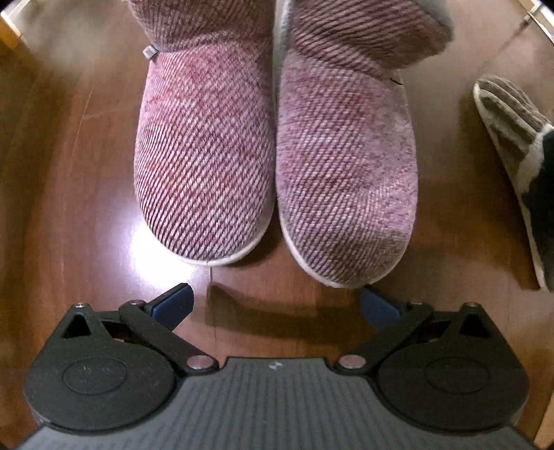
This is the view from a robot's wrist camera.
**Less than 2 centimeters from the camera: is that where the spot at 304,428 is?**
no

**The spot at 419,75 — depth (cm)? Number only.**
16.9

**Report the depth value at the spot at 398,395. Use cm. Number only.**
4.5

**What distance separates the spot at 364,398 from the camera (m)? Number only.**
0.047

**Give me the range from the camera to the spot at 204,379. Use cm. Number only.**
5.4

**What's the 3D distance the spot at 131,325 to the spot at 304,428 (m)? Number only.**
0.064

